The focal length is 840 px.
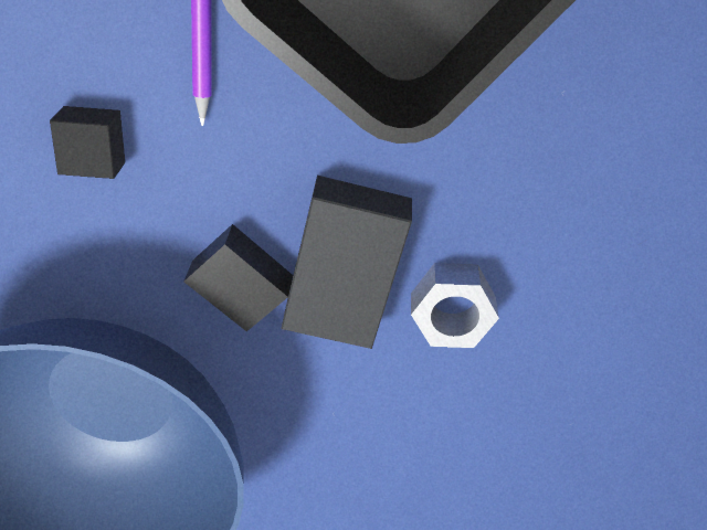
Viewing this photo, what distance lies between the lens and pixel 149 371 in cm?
39.0

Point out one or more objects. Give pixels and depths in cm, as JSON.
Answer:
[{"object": "block", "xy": [87, 141], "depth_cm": 38.6}, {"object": "bowl", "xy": [77, 435], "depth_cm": 50.0}, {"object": "box", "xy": [347, 262], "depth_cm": 40.4}, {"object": "nut", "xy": [460, 322], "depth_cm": 43.8}]

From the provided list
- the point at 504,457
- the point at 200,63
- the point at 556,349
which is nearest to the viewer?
the point at 200,63

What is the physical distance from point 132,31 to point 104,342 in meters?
0.141

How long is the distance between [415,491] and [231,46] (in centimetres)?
29.0

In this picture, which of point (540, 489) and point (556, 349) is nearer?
point (556, 349)

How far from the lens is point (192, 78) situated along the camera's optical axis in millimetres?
380

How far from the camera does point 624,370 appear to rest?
46.0cm

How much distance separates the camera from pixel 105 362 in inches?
18.57

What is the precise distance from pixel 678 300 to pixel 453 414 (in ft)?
0.461

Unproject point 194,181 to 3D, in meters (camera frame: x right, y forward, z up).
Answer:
(-0.077, 0.414, 0.041)

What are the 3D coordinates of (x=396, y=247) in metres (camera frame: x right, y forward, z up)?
(0.020, 0.399, 0.008)

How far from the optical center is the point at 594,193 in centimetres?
40.5

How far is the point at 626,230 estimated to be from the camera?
414mm

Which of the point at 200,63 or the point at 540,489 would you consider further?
the point at 540,489

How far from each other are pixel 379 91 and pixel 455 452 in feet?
0.783

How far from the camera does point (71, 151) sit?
0.389 m

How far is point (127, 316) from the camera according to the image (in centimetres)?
45.9
